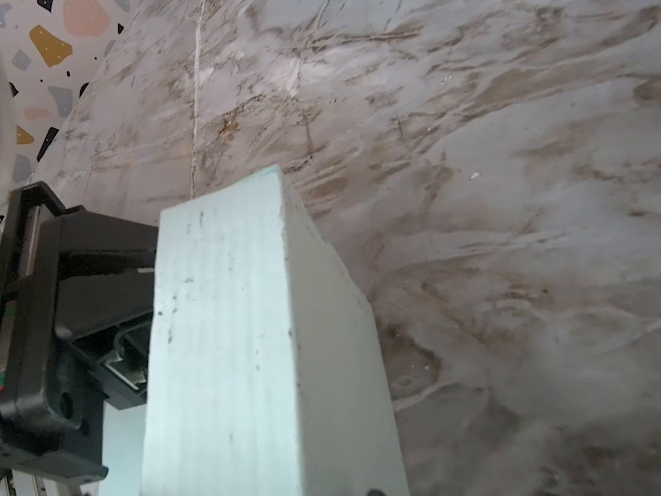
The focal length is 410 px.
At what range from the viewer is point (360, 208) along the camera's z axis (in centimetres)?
22.3

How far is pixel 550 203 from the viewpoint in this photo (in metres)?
0.187

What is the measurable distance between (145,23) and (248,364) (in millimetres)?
525

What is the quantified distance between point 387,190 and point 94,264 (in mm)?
146

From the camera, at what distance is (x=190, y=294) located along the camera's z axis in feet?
0.335

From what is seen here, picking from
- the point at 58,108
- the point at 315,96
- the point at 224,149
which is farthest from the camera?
the point at 58,108

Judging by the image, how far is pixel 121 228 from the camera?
0.134m

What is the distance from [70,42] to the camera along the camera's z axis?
20.57 inches

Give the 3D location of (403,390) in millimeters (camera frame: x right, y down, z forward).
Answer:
(27, 55, 176)

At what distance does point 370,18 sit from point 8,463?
0.293m

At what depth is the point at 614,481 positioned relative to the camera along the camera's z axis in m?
0.142

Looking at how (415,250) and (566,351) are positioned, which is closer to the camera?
(566,351)

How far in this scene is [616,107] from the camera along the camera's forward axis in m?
0.195

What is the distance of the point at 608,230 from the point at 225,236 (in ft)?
0.460

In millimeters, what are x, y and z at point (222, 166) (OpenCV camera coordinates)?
(-80, -55, 290)

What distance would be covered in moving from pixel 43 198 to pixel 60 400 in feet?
0.274

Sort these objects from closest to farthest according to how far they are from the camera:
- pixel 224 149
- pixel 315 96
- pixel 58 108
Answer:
1. pixel 315 96
2. pixel 224 149
3. pixel 58 108

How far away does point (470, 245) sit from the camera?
192 mm

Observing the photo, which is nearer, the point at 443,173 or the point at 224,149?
the point at 443,173

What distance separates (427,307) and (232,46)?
278 millimetres

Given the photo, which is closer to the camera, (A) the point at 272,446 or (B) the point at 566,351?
(A) the point at 272,446

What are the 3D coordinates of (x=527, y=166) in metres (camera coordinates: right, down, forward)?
(0.077, -0.030, 0.198)

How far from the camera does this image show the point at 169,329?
0.324 ft
